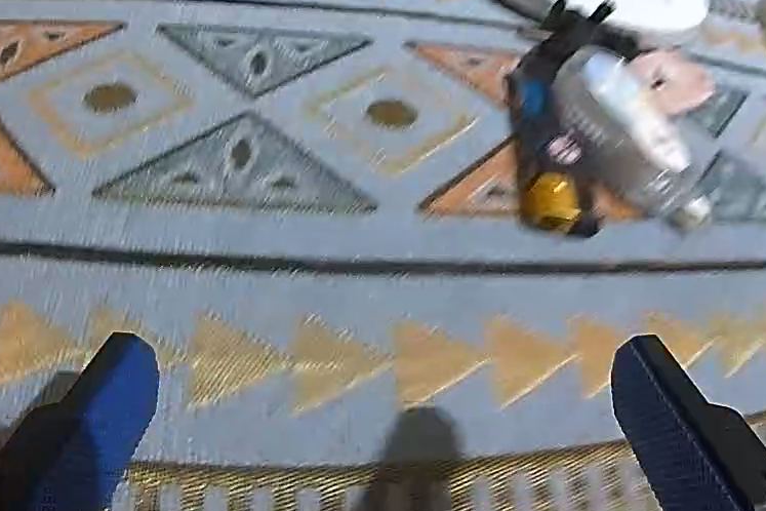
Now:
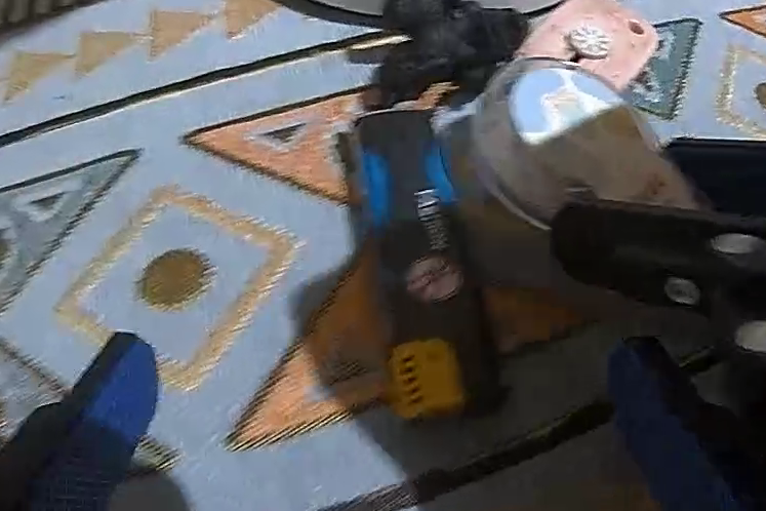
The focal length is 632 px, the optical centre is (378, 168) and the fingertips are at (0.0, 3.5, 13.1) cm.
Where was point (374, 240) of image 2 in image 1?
[525, 128]
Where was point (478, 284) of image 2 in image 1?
[586, 169]
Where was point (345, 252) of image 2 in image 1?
[503, 135]
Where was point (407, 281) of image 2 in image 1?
[548, 146]
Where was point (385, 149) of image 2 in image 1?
[542, 80]
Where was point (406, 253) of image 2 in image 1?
[549, 133]
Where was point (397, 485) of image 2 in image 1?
[518, 263]
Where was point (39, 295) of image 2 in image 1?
[289, 96]
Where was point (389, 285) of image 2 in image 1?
[536, 148]
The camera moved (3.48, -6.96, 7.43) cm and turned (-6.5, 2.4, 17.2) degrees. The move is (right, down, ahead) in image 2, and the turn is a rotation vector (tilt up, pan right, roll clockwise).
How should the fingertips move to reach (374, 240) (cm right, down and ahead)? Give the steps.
Match in image 1: (525, 128)
Lens distortion: small
Corrected for the turn = (525, 128) rotated by (6.5, -2.4, -17.2) degrees = (471, 18)
Disparity in y = 18 - 240 = -222 px
Pixels from centre = 18 - 168 = -150 px
Depth = (focal length · move down - pixels from centre · move ahead) / disparity = (632 · (-6.96) - (-150) · 7.43) / (-222) = (-4398.72 - (-1114.5)) / (-222) = -3284.22 / (-222) = 14.8 cm
Right of the camera = (x - centre x) · depth / focal length = (374 - 378) · 14.8 / 632 = -0.1 cm
Down from the camera = (y - centre y) · depth / focal length = (240 - 168) · 14.8 / 632 = 1.7 cm
From the fingertips = (right, down, depth) - fingertips = (-0.1, 1.7, 14.8) - (0.0, 3.5, 13.1) = (-0.1, -1.8, 1.7) cm
Between the fingers? no
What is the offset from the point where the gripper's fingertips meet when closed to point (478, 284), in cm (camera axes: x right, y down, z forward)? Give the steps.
Match in image 1: (586, 169)
Lens distortion: small
Corrected for the turn = (586, 169) rotated by (6.5, -2.4, -17.2) degrees = (540, 41)
Disparity in y = 41 - 284 = -243 px
Pixels from centre = 41 - 168 = -127 px
Depth = (focal length · move down - pixels from centre · move ahead) / disparity = (632 · (-6.96) - (-127) · 7.43) / (-243) = (-4398.72 - (-943.61)) / (-243) = -3455.11 / (-243) = 14.2 cm
Right of the camera = (x - centre x) · depth / focal length = (478 - 378) · 14.2 / 632 = 2.2 cm
Down from the camera = (y - centre y) · depth / focal length = (284 - 168) · 14.2 / 632 = 2.6 cm
From the fingertips = (right, down, depth) - fingertips = (2.2, 2.6, 14.2) - (0.0, 3.5, 13.1) = (2.2, -0.9, 1.1) cm
Between the fingers? maybe
